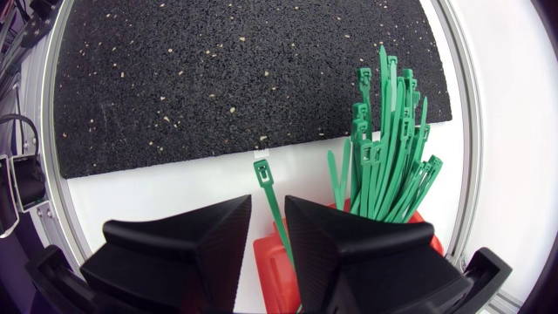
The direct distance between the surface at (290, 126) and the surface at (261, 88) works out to 4 centimetres.
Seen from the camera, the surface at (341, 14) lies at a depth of 18 centimetres.
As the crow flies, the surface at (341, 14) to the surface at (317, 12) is 3 centimetres.
